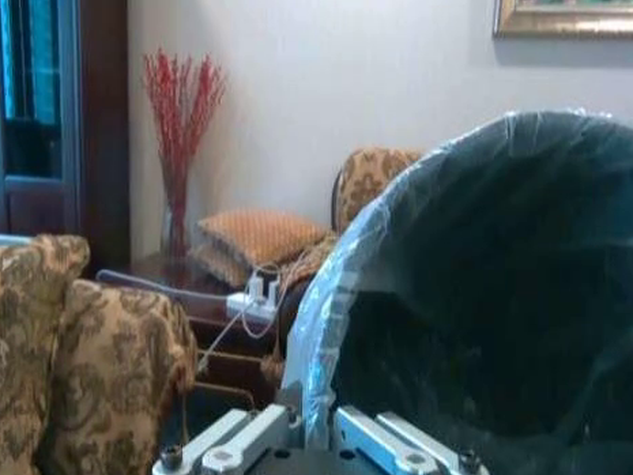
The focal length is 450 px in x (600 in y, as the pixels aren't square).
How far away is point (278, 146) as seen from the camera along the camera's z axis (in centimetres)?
220.7

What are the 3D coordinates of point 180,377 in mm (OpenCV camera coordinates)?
(-278, 214, 874)

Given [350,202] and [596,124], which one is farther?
[350,202]

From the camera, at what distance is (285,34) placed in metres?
2.166

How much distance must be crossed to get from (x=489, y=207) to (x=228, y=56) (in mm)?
2141

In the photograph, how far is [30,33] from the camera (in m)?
1.940

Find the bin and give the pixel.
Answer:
[520, 331]

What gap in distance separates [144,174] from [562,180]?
234.1 cm

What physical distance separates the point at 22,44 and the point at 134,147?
0.611 m

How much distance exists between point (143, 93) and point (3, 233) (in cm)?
85.9

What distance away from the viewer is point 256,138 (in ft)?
7.279

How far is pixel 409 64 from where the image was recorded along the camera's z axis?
2109 millimetres

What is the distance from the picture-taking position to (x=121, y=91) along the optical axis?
220.9cm

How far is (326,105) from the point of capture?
216.6 centimetres

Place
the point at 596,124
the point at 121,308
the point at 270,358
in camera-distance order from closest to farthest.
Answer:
the point at 596,124, the point at 121,308, the point at 270,358

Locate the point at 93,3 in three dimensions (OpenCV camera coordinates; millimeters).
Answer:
(-1027, -807, 1963)

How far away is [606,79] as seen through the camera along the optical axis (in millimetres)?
2024

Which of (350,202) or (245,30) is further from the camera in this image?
(245,30)
